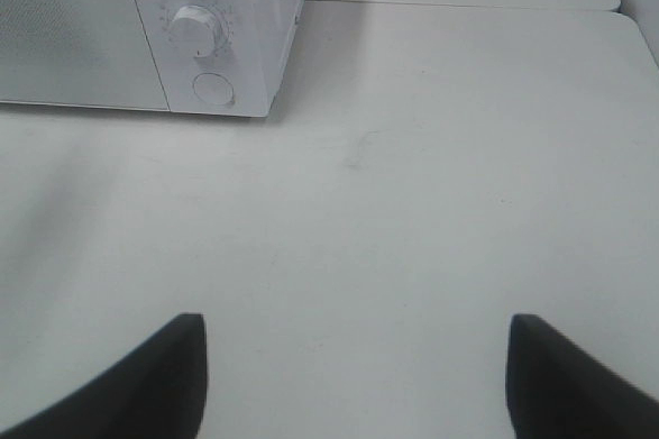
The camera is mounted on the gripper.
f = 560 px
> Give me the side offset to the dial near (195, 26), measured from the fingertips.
Left by 12.0 cm
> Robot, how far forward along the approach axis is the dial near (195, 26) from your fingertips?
36.1 cm
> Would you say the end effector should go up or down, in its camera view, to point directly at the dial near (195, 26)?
Up
